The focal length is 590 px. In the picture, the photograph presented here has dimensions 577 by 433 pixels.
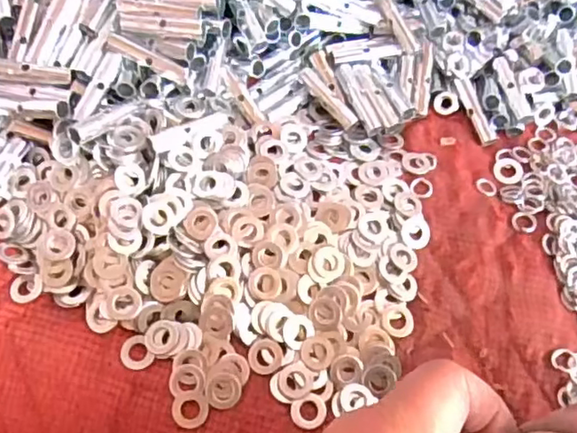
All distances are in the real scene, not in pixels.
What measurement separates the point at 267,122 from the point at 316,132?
29 mm

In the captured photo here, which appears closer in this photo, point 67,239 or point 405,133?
point 67,239

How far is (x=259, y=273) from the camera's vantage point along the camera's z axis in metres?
0.282

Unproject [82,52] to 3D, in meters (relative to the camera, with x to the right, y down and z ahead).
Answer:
(-0.107, -0.085, 0.303)

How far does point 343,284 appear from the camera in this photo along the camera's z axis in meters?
0.286

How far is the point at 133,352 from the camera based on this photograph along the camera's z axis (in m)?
0.264

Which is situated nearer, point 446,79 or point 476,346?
point 476,346

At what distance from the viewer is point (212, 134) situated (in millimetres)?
304

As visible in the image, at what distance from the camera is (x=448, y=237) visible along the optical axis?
30.5 cm

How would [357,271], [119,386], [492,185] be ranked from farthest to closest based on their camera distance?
[492,185], [357,271], [119,386]

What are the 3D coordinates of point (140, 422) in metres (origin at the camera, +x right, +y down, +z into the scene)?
(-0.064, 0.089, 0.253)

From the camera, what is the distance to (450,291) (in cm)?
29.3

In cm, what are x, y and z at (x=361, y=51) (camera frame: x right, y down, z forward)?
(4.2, -9.6, 34.2)

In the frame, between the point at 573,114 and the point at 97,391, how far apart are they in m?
0.300

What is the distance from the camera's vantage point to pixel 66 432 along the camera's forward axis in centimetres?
25.2

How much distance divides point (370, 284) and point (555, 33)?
0.194 metres

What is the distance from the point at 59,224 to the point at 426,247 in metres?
0.185

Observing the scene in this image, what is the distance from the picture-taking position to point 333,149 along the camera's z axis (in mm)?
325

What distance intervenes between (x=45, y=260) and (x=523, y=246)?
0.236 m

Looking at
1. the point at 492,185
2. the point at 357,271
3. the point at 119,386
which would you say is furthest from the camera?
the point at 492,185

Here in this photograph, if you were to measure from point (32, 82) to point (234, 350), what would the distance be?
170 mm

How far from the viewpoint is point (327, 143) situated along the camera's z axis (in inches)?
12.90

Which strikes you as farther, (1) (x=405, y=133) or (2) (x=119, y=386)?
(1) (x=405, y=133)
